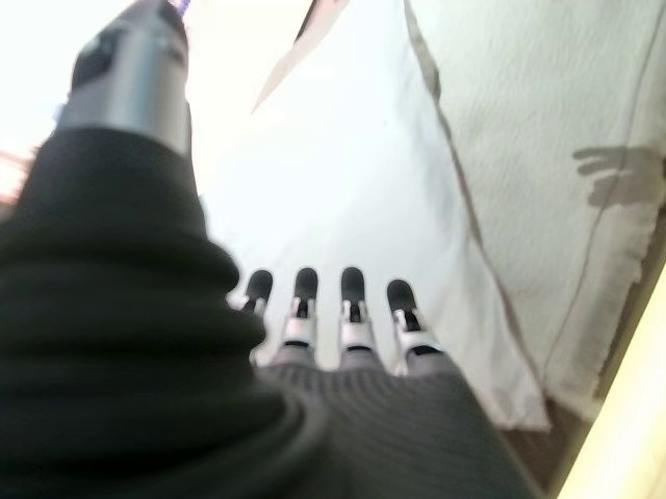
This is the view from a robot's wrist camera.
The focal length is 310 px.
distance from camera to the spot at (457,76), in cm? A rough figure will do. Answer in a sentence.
The image puts the spot at (457,76) at a depth of 49 cm.
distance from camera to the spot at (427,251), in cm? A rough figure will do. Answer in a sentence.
The image puts the spot at (427,251) at a depth of 41 cm.
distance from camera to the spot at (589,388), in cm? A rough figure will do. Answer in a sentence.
The image puts the spot at (589,388) at a depth of 39 cm.
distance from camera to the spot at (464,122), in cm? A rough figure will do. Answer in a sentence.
The image puts the spot at (464,122) at a depth of 47 cm.
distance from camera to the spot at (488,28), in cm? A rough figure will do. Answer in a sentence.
The image puts the spot at (488,28) at a depth of 48 cm.
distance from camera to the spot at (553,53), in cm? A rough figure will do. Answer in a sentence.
The image puts the spot at (553,53) at a depth of 44 cm.
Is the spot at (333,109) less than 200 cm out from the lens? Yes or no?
Yes
